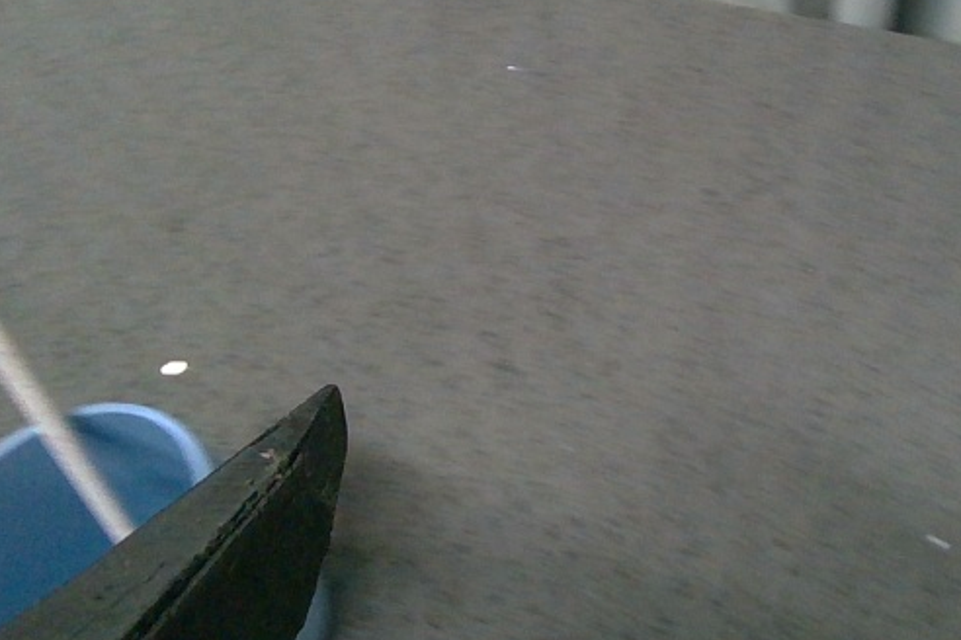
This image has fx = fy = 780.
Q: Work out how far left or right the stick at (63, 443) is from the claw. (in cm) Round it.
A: left 15 cm
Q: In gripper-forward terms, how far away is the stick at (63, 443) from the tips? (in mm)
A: 75 mm
